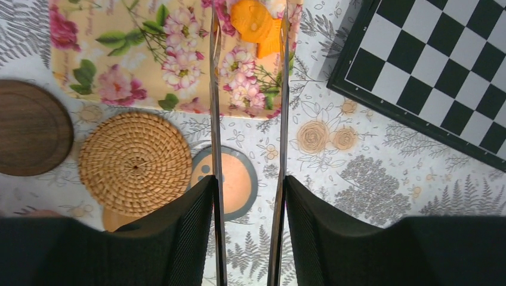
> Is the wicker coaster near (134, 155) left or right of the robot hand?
left
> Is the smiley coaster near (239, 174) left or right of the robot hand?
left
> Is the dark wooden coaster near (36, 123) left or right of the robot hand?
left
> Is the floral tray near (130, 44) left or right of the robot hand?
left
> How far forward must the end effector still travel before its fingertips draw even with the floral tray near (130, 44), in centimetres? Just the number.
14.1
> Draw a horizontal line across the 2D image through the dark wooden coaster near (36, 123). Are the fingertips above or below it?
below
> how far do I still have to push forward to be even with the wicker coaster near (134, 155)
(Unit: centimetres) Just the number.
7.4
